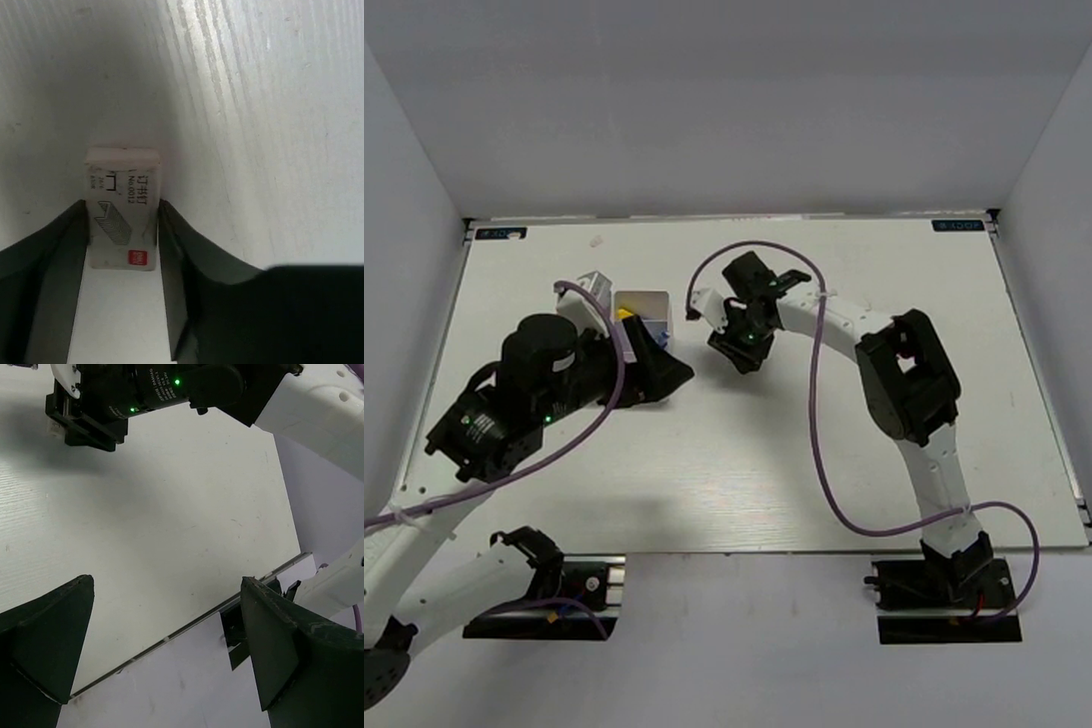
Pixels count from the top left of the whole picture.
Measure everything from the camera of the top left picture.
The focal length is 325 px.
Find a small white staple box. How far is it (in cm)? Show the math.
Location: (121, 183)
Edges: (87, 209), (157, 209)
Span in pixels = 157 - 87 = 70 px
Real span ≈ 2.9 cm
Distance = focal length × real span / span in pixels = 325 × 2.9 / 70 = 13.5 cm
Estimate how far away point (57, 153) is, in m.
0.137
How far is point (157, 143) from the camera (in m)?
0.136
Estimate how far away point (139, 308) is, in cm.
17.9
